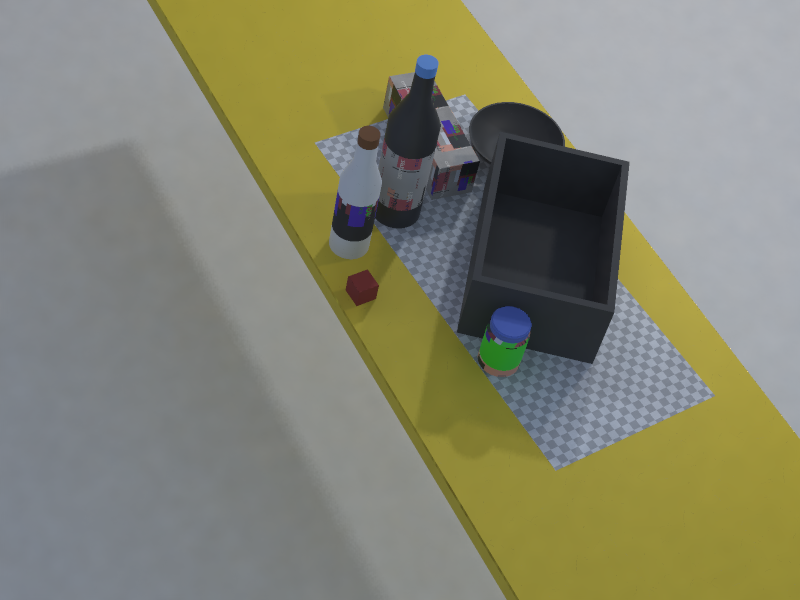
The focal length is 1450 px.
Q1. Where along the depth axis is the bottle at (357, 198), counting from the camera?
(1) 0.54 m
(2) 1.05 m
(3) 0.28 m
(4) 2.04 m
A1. 4

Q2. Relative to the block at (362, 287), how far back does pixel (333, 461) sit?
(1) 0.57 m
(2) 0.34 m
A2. 1

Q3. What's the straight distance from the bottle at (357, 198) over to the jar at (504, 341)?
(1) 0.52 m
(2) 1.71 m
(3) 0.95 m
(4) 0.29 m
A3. 4

